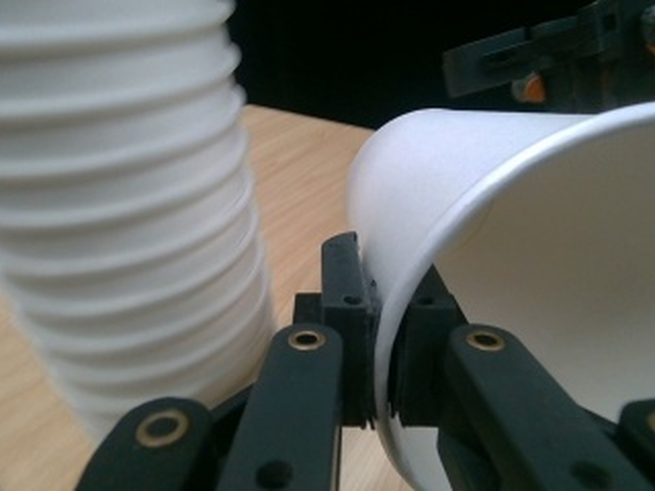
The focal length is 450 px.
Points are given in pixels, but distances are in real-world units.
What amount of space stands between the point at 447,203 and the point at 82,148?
0.281 feet

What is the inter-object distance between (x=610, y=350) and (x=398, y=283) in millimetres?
105

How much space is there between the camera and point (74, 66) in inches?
3.87

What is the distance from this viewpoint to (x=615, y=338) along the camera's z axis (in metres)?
0.143

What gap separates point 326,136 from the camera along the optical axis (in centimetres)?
55.4

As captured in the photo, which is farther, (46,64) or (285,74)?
(285,74)

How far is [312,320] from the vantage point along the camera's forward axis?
0.284 feet

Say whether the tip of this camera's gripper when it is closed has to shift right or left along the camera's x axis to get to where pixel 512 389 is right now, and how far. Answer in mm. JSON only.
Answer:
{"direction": "right", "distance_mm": 17}

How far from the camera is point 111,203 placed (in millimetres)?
112

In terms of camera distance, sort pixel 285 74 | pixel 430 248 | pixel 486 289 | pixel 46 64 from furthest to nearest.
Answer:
1. pixel 285 74
2. pixel 486 289
3. pixel 46 64
4. pixel 430 248

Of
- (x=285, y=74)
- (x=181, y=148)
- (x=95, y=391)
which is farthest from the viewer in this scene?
(x=285, y=74)

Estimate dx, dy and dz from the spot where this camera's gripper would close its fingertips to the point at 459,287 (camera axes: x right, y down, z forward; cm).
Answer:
(4.5, 1.5, 6.9)

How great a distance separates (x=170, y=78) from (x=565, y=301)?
0.487 ft

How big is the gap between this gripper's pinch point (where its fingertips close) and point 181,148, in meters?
0.055

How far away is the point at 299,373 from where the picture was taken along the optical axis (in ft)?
0.212

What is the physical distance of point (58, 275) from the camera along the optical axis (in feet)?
0.383

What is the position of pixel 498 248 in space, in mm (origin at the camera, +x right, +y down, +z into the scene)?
(67, 1, 175)

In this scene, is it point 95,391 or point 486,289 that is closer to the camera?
point 95,391

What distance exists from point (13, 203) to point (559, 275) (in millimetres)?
173

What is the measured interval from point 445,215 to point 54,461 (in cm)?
24.0

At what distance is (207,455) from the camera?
57 mm

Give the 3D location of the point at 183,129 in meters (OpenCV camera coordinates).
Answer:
(-0.038, -0.031, 0.117)

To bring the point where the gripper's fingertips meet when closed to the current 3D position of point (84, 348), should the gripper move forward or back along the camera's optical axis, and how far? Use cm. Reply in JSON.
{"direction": "forward", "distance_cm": 1.8}

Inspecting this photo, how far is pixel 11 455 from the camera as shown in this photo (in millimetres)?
222

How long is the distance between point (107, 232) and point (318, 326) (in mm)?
71

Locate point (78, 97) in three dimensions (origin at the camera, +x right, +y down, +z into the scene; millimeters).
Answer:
(-57, -34, 100)

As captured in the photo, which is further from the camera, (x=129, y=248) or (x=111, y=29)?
(x=129, y=248)
